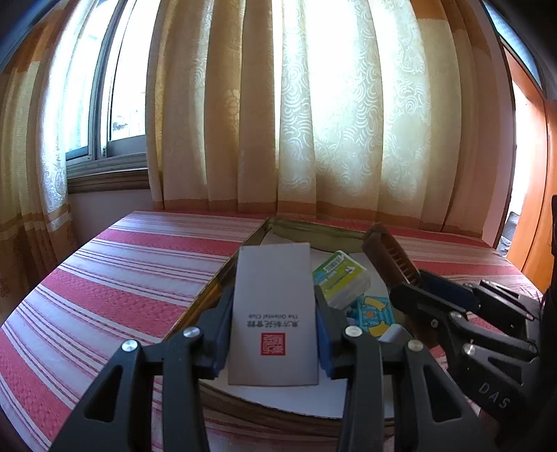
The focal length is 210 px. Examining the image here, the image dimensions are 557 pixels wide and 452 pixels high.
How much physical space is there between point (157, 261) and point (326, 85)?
0.49 metres

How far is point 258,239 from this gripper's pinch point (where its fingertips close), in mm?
191

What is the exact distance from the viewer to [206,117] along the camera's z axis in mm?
385

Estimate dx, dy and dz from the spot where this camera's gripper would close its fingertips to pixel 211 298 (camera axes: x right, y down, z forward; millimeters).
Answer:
(-58, 23, 61)

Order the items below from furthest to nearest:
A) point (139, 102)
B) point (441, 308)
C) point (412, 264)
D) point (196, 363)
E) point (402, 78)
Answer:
point (139, 102) → point (402, 78) → point (412, 264) → point (441, 308) → point (196, 363)

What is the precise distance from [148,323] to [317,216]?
1.449ft

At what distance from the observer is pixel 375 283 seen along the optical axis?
0.877ft

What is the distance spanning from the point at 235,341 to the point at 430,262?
0.43m

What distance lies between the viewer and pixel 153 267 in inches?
11.07

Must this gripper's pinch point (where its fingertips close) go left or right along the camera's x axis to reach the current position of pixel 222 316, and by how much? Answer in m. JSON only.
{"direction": "left", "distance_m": 0.022}

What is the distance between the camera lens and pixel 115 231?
0.37 meters

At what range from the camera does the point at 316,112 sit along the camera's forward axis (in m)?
0.42

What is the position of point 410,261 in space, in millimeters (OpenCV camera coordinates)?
(99, 17, 129)

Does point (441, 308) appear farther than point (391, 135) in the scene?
No

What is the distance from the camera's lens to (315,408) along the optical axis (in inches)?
4.74

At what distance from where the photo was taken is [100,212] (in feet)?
1.79

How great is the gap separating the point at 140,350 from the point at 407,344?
10.4cm

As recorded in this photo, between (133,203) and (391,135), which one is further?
(133,203)

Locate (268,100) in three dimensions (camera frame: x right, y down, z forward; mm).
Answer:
(-7, -281, 371)

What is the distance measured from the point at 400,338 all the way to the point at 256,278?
121mm

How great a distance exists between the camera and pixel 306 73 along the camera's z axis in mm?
337

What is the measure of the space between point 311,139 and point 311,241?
0.22 metres

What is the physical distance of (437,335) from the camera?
8.3cm

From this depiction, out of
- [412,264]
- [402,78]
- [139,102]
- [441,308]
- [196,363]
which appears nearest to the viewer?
[196,363]

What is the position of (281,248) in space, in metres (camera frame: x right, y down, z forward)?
(0.005, 0.006, 0.117)

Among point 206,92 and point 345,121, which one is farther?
point 345,121

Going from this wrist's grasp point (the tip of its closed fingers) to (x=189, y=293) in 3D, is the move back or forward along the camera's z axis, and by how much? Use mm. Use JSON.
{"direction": "forward", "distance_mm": 111}
